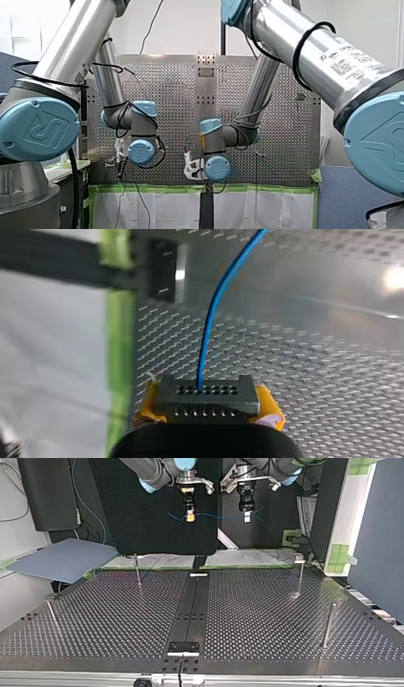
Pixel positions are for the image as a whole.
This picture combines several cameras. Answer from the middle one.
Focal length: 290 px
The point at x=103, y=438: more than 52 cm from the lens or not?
yes

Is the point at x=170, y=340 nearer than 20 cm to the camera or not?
no

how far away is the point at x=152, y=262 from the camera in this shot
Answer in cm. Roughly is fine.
Its depth is about 47 cm.

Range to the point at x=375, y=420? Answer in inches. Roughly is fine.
About 19 in from the camera.

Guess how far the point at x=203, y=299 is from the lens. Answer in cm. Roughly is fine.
Estimated at 48 cm.

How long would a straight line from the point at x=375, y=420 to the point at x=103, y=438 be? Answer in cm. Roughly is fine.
Straight line: 55 cm.

